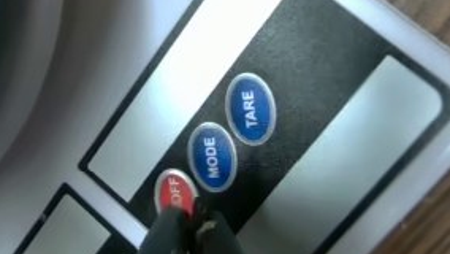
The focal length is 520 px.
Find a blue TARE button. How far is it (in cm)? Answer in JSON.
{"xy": [247, 108], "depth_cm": 11.2}
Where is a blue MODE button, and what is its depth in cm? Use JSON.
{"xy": [209, 156], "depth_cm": 11.6}
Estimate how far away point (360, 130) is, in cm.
10.6
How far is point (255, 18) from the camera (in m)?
0.11
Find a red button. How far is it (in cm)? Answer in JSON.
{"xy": [175, 189], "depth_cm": 11.9}
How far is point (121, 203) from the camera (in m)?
0.12
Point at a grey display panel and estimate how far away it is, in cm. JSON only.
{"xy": [183, 67], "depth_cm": 11.7}
